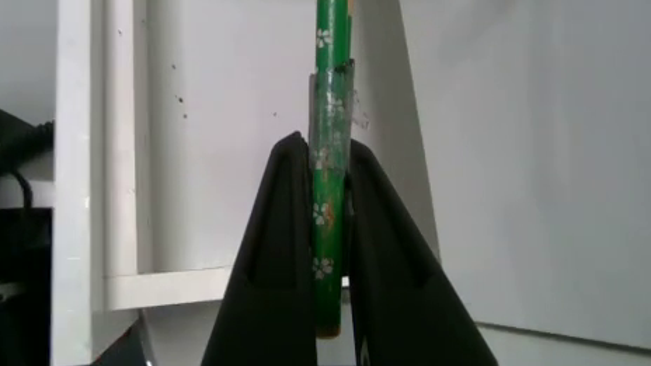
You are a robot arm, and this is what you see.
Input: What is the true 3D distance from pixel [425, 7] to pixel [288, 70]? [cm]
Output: 20.6
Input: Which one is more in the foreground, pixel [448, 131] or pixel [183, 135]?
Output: pixel [448, 131]
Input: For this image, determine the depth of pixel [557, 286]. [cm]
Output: 17.5
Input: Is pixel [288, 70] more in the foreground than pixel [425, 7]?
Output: No
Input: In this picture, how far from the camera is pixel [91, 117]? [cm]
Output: 23.3
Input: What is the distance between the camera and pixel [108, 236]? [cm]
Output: 24.6
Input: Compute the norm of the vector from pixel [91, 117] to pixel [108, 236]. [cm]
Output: 6.7
